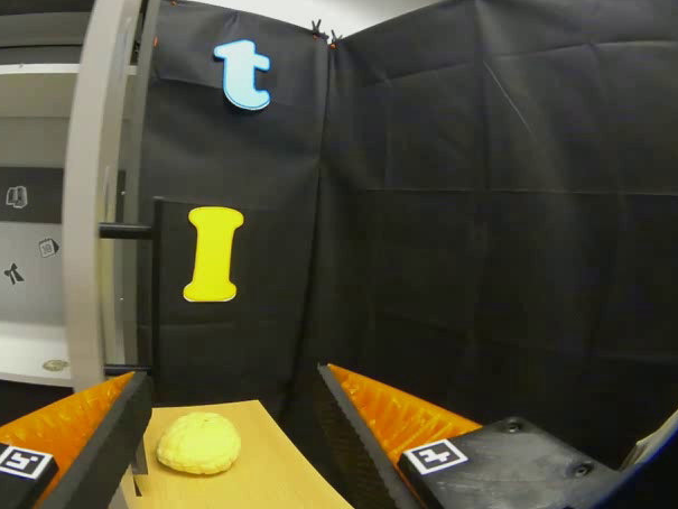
Say how far the surface at x=197, y=126 is from the surface at x=418, y=175.
approx. 649 mm
Estimate how far from the lens the surface at x=197, y=126 is.
approx. 921 mm
What's the distance from my viewpoint to the surface at x=324, y=247?
approx. 1192 mm
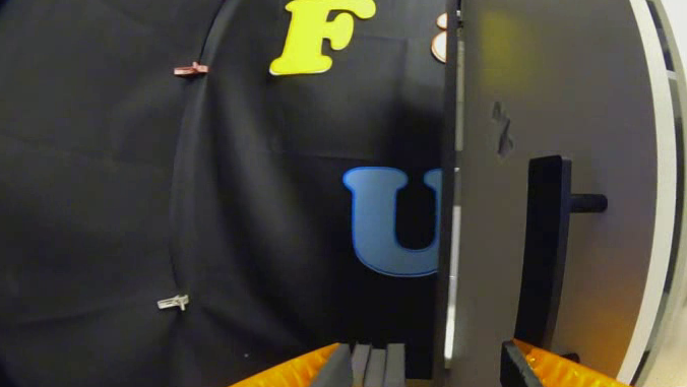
Say how far the surface at x=232, y=282 is from the surface at x=589, y=382.
approx. 930 mm
Estimate how far from the lens the surface at x=589, y=382 is.
approx. 73 mm
What's the distance from my viewpoint to the surface at x=372, y=337?
approx. 854 mm
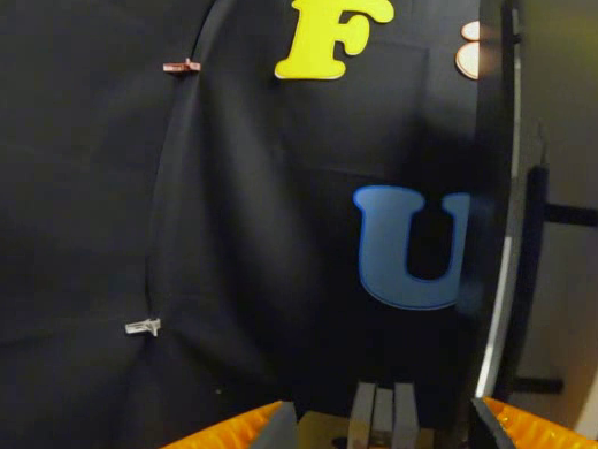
Say how far the surface at x=409, y=45 is from the surface at x=381, y=393.
approx. 924 mm
Estimate how far from the lens the surface at x=423, y=69 is.
approx. 828 mm
What's the distance from my viewpoint to the surface at x=330, y=211?
approx. 873 mm
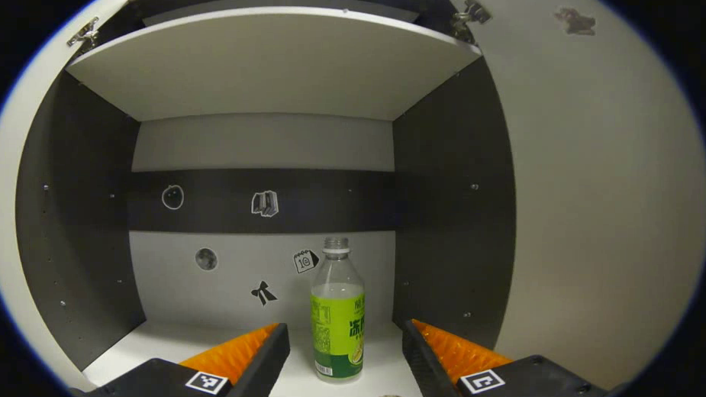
Say how far the surface at x=419, y=307 is from the surface at x=310, y=243.
approx. 207 mm
Estimate how far from the lens the surface at x=465, y=184 is.
approx. 250 mm
What's the distance from my viewpoint to the surface at x=419, y=307?
approx. 318 mm
